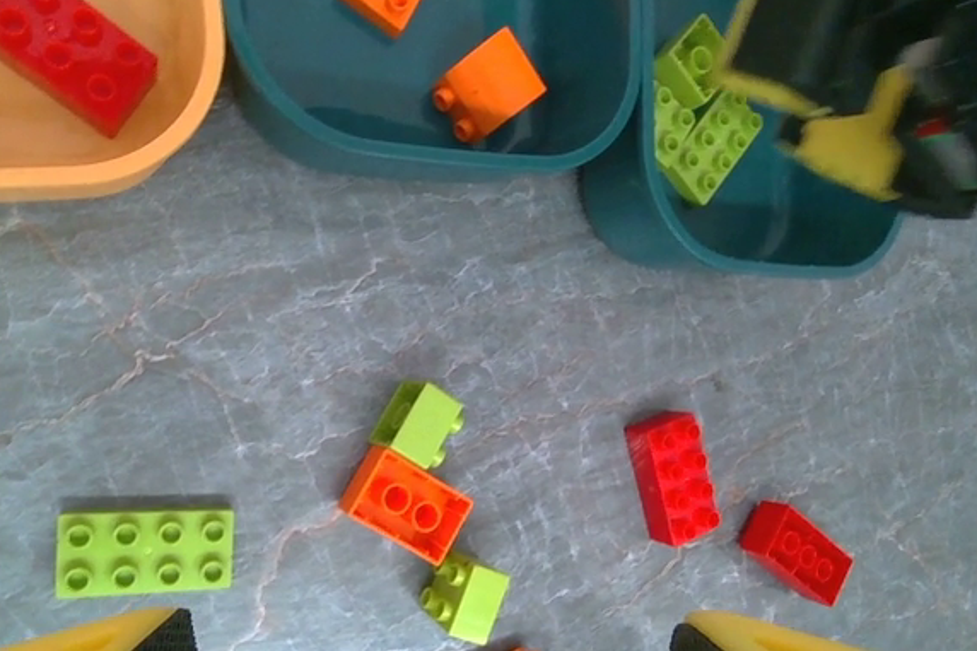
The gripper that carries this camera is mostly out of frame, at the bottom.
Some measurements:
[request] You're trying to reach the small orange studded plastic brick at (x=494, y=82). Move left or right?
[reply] Right.
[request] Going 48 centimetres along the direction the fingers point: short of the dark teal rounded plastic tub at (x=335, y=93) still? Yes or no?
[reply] No.
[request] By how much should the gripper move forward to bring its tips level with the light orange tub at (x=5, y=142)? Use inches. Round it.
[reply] 7 inches.
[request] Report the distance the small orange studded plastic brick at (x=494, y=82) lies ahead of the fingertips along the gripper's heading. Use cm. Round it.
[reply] 25 centimetres.
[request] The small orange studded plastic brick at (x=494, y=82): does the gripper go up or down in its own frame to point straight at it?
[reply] Up.
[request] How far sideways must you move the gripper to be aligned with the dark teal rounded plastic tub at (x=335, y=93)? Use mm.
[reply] 43 millimetres left.
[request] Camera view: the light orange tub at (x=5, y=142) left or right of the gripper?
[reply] Left.
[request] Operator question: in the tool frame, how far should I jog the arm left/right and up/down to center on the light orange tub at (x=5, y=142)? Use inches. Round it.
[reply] 6 inches left / 2 inches up.
